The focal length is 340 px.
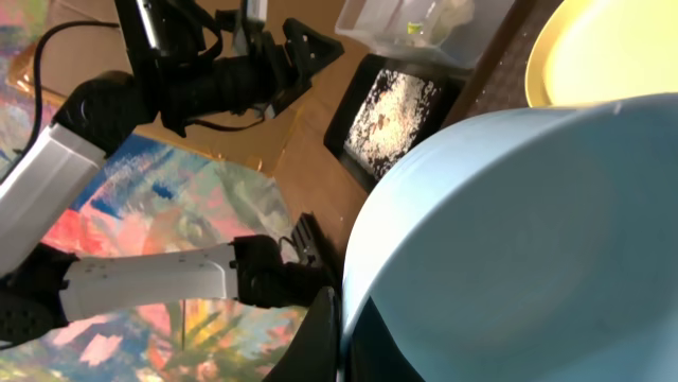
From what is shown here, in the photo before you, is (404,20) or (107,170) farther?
(107,170)

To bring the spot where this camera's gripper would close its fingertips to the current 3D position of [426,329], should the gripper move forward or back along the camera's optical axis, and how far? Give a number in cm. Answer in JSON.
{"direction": "forward", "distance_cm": 4.2}

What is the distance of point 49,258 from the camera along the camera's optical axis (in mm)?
404

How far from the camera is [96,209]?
961 mm

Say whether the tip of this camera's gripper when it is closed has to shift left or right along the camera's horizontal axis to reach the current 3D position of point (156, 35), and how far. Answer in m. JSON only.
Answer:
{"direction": "left", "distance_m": 0.168}

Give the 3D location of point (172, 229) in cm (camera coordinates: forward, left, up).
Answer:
(105.1, 50.2, -12.4)

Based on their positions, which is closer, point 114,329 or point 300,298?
point 300,298

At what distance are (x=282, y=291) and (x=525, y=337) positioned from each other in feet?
1.272

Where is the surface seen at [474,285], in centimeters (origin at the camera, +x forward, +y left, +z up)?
(13.6, -5.5, -3.8)

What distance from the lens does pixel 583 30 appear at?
315 millimetres

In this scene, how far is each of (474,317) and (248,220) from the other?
1.033 m

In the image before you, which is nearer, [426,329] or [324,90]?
[426,329]

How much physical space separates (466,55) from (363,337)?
1.477 feet

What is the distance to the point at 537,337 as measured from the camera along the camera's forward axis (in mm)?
138

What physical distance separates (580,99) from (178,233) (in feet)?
3.477

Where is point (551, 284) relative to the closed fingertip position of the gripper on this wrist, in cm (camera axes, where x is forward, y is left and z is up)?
(4.3, -8.7, -0.4)

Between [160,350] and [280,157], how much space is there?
85.2cm

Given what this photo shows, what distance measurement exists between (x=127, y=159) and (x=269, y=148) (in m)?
0.385

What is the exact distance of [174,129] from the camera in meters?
0.364

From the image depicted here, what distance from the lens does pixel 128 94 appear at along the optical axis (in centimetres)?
32.2

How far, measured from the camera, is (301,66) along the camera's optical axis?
0.369 metres

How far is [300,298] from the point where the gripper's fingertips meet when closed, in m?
0.431

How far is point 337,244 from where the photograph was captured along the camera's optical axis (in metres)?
0.591

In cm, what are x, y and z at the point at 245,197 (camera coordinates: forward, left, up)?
(108.0, 28.4, -2.7)

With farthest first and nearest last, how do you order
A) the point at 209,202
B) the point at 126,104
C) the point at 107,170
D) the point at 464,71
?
the point at 209,202, the point at 107,170, the point at 464,71, the point at 126,104

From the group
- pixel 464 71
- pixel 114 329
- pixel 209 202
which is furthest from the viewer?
pixel 114 329

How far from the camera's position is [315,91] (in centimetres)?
93.4
